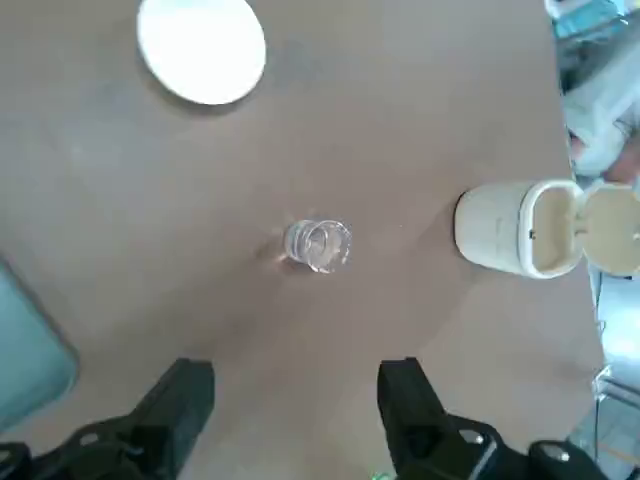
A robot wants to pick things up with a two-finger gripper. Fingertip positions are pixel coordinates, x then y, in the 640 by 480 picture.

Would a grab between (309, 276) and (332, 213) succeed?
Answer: Yes

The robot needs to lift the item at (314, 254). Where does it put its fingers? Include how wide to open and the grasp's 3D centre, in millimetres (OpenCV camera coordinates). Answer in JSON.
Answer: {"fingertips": [[313, 278], [329, 212]], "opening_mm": 88, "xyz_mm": [-2, 2, 504]}

